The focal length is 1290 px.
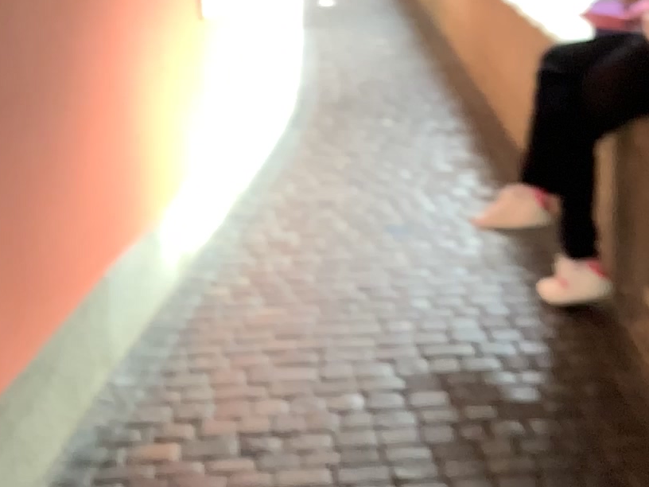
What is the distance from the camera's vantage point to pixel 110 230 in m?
3.28

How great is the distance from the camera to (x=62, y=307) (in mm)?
2929

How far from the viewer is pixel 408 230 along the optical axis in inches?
183

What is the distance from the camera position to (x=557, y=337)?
3.58m

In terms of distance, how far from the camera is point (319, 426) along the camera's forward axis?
3102mm

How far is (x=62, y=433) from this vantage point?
2.88m

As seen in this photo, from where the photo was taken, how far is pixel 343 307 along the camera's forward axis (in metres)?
3.88
